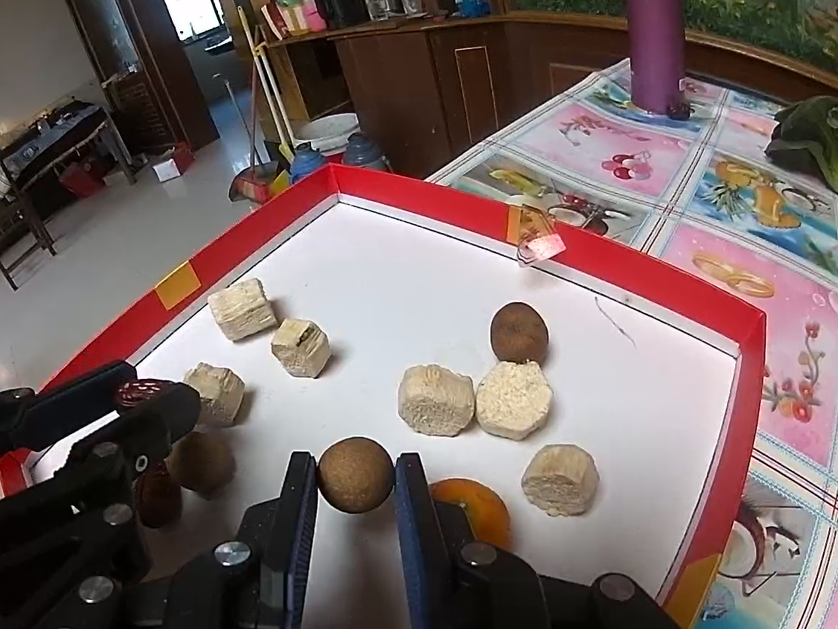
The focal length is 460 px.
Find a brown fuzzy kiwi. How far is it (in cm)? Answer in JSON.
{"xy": [519, 336], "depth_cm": 16.3}
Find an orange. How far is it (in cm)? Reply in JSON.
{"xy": [481, 503], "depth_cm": 11.7}
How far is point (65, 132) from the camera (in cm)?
261.0
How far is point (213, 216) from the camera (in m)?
2.174
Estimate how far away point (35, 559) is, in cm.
7.1
